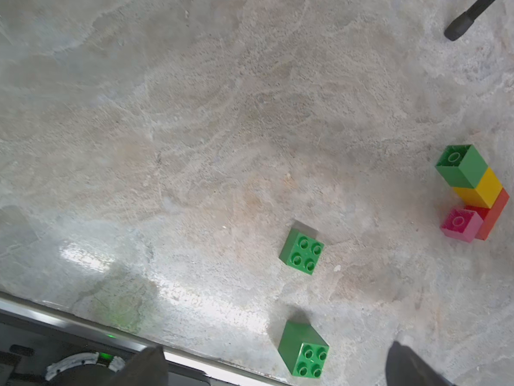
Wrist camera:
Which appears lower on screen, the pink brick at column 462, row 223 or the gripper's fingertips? the gripper's fingertips
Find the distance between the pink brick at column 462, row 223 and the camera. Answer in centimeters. 34.4
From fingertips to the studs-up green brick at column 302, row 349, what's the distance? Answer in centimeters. 19.5
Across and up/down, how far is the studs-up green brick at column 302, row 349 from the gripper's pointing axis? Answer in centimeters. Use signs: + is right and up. [2.4, -15.5]
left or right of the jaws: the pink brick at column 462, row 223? right
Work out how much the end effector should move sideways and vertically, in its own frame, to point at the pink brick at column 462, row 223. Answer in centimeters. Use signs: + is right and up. [22.3, -9.8]
